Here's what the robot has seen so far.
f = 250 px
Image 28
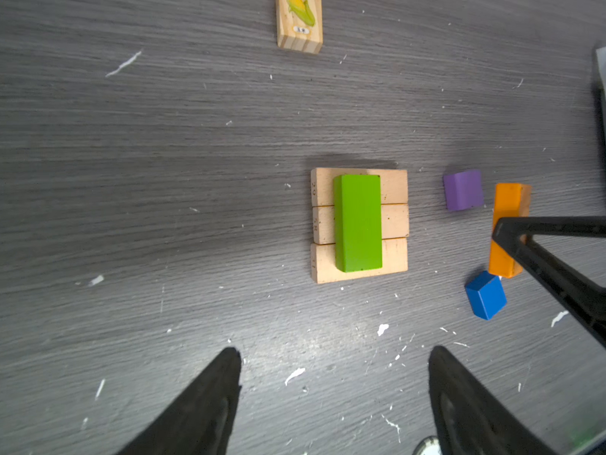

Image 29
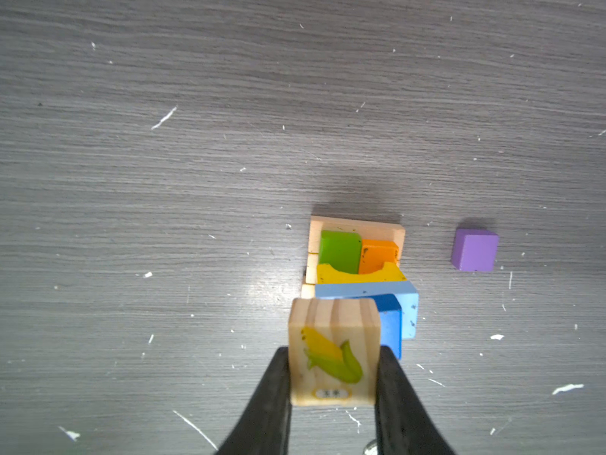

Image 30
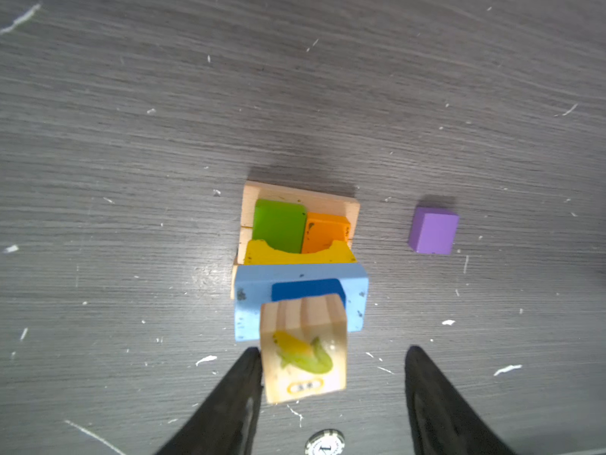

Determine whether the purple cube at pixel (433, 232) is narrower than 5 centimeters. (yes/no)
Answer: Yes.
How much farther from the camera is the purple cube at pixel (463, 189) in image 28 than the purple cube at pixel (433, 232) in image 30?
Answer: 3.0 centimeters.
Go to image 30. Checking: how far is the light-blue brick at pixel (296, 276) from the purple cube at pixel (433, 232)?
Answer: 11.8 centimeters.
